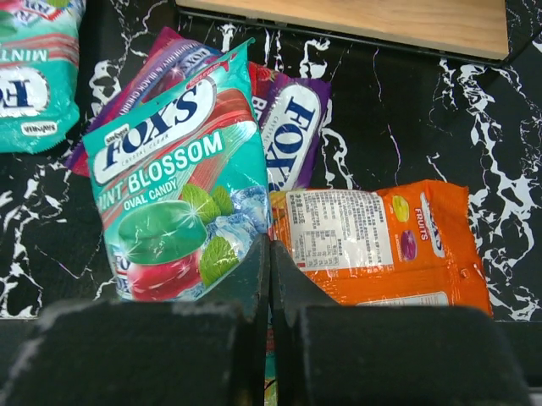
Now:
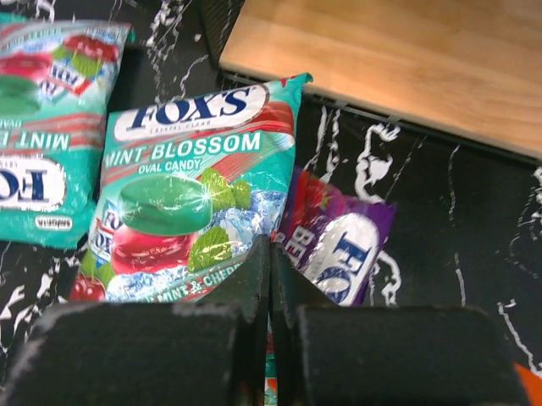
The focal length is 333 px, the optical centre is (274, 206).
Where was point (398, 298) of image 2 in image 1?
[347, 161]
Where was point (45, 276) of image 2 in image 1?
[31, 180]
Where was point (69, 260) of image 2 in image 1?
[54, 165]
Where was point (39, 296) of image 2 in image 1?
[26, 197]
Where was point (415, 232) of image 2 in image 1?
[353, 112]
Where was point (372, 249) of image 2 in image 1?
[316, 111]
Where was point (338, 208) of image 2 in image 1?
[285, 80]
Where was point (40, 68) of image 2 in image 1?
[14, 2]
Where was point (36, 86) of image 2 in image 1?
[11, 15]
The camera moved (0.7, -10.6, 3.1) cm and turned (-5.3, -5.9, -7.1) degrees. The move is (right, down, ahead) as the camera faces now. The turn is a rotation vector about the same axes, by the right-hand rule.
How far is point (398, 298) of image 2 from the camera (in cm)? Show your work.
In image 1: (347, 161)
Lens distortion: small
Without the rotation = (347, 161) rotated by (5.3, 5.9, 7.1) degrees = (393, 139)
Parallax in y = 139 - 298 = -159 px
Pixels from centre = 139 - 206 = -67 px
Depth = (focal length * move down - pixels from centre * move ahead) / parallax = (333 * (-10.6) - (-67) * 3.1) / (-159) = (-3529.8 - (-207.7)) / (-159) = -3322.1 / (-159) = 20.9 cm
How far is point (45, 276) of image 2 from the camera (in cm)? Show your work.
In image 1: (31, 180)
Lens distortion: small
Without the rotation = (31, 180) rotated by (5.3, 5.9, 7.1) degrees = (83, 125)
Parallax in y = 125 - 276 = -151 px
Pixels from centre = 125 - 206 = -81 px
Depth = (focal length * move down - pixels from centre * move ahead) / parallax = (333 * (-10.6) - (-81) * 3.1) / (-151) = (-3529.8 - (-251.1)) / (-151) = -3278.7 / (-151) = 21.7 cm
